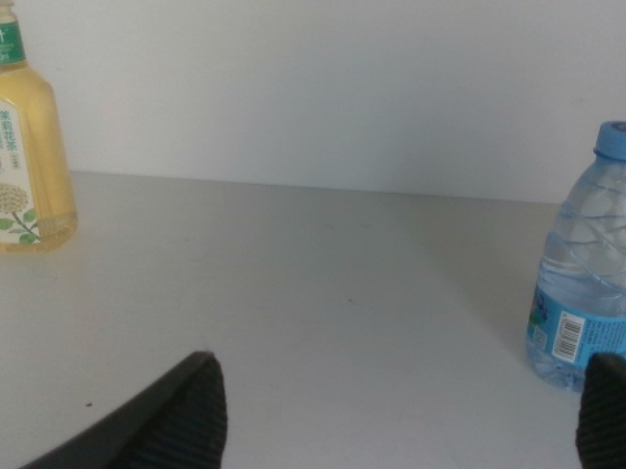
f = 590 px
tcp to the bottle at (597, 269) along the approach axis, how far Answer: 8.2 inches
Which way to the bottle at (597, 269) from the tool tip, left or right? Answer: Right
